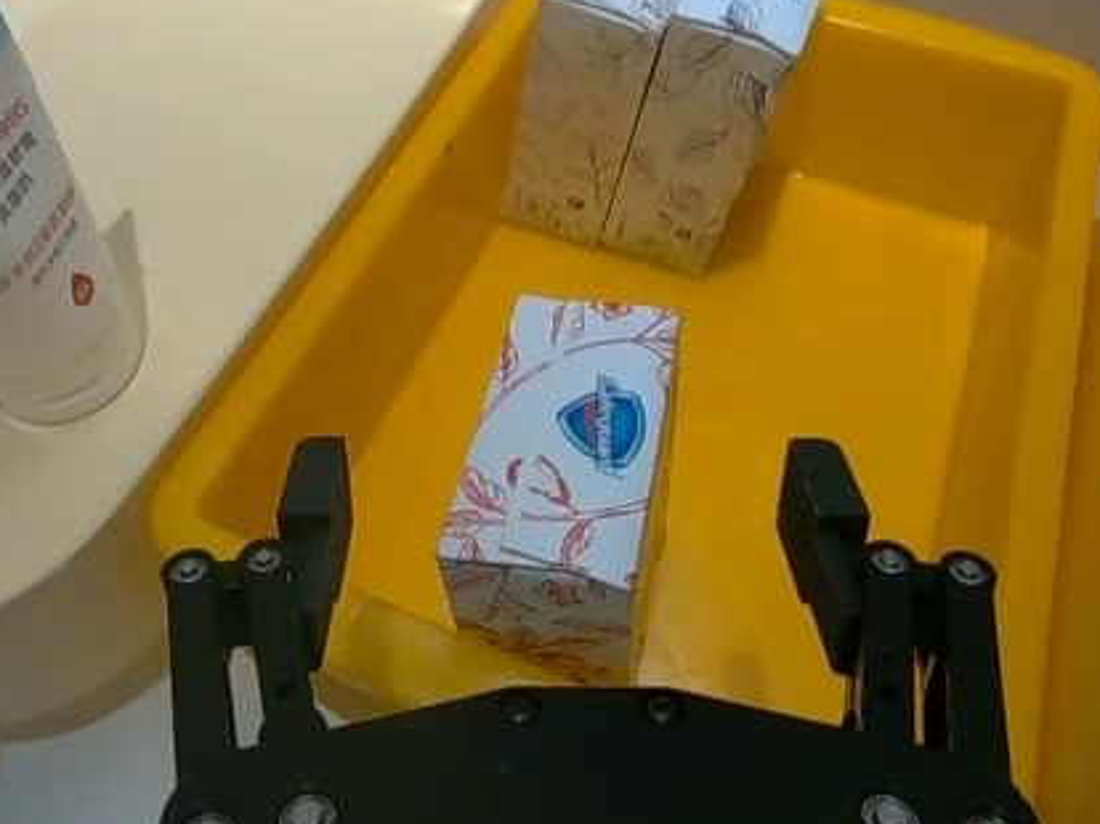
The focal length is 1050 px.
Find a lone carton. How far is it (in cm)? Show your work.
Pixel: (567, 450)
Opposite edges: (527, 649), (583, 300)
Apparent size = √((583 − 527)² + (649 − 300)²) = 353 px
Physical size ≈ 6.9 cm
Distance from the camera = focal length × physical size / apparent size = 1050 × 6.9 / 353 = 20.5 cm
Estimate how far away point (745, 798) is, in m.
0.110
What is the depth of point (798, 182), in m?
0.374
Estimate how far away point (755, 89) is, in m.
0.280
